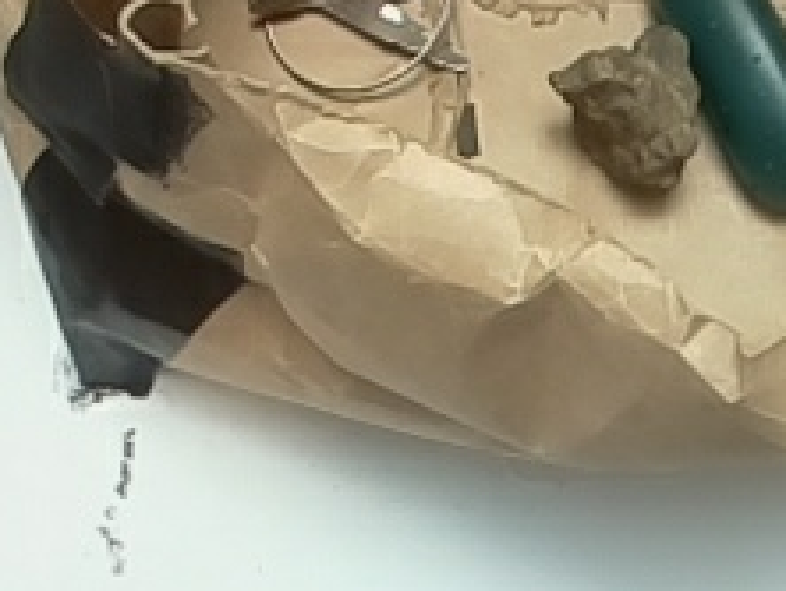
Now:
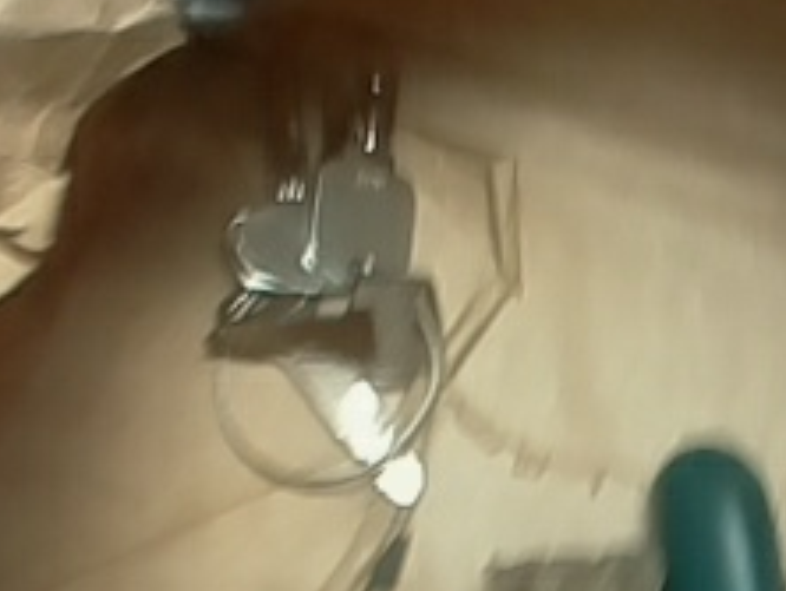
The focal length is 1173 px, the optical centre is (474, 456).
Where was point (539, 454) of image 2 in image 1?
[549, 3]
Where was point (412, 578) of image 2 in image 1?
[488, 131]
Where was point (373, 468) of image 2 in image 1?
[425, 56]
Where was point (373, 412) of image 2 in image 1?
[404, 19]
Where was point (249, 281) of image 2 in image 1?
out of view
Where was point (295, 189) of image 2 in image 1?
out of view
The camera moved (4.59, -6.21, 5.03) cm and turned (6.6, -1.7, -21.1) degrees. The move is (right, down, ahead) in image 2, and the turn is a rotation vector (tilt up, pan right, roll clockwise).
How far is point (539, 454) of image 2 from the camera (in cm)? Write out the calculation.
In image 1: (549, 3)
Lens distortion: small
Corrected for the turn = (549, 3) rotated by (-6.6, 1.7, 21.1) degrees = (709, 209)
Shift in y = 209 − 454 = -245 px
Pixels from centre = 209 − 456 = -247 px
Depth = (focal length × move down − pixels from centre × move ahead) / shift = (1173 × (-6.21) − (-247) × 5.03) / (-245) = (-7284.33 − (-1242.41)) / (-245) = -6041.92 / (-245) = 24.7 cm
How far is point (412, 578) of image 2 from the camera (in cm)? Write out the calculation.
In image 1: (488, 131)
Lens distortion: small
Corrected for the turn = (488, 131) rotated by (-6.6, 1.7, 21.1) degrees = (611, 301)
Shift in y = 301 − 578 = -277 px
Pixels from centre = 301 − 456 = -155 px
Depth = (focal length × move down − pixels from centre × move ahead) / shift = (1173 × (-6.21) − (-155) × 5.03) / (-277) = (-7284.33 − (-779.65)) / (-277) = -6504.68 / (-277) = 23.5 cm
